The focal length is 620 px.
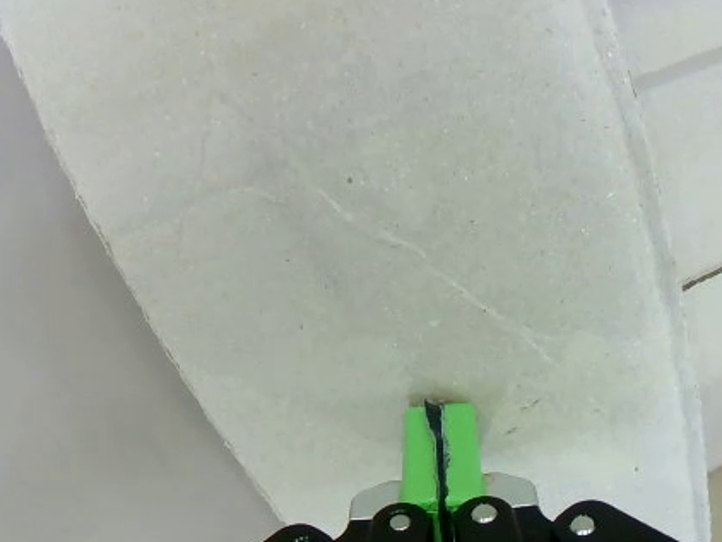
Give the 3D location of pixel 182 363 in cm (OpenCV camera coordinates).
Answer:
(-4.6, 2.3, 15.2)

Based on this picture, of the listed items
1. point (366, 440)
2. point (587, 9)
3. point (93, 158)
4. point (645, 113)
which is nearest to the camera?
point (587, 9)

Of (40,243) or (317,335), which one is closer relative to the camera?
(317,335)

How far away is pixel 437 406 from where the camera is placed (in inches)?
5.76

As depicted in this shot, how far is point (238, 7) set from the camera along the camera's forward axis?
118 mm

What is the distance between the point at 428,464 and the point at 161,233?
80 mm

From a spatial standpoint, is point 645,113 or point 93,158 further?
point 645,113

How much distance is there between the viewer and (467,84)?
0.120 meters

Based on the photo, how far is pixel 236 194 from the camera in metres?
0.135

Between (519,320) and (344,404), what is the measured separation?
0.158 feet

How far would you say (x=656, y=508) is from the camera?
0.158 metres

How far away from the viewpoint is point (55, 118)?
131mm

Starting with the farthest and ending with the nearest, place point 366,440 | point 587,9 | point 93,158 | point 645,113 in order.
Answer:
1. point 645,113
2. point 366,440
3. point 93,158
4. point 587,9

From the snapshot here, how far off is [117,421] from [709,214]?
26.5cm

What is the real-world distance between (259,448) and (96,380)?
110 millimetres

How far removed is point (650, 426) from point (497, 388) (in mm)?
45

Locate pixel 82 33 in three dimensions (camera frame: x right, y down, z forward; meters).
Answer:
(-0.063, -0.053, 0.122)

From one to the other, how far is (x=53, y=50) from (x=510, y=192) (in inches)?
4.27

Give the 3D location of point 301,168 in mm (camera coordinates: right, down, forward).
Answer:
(-13, -22, 131)

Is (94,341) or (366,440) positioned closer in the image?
(366,440)

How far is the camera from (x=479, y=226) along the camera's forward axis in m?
0.131

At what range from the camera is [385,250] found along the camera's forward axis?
0.442 feet

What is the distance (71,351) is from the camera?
0.754 ft
